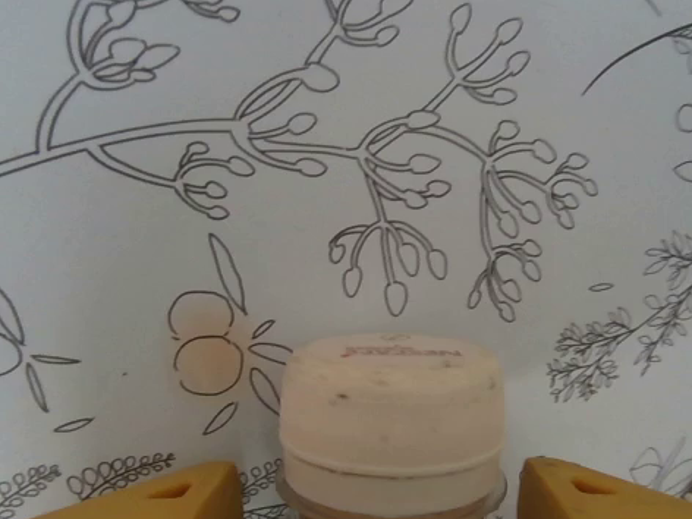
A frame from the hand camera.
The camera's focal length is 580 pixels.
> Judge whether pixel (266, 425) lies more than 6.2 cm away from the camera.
Yes.
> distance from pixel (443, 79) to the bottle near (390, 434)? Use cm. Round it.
Approx. 6 cm.
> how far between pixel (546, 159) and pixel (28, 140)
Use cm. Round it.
Approx. 8 cm.
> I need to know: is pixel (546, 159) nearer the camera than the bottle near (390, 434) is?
No.
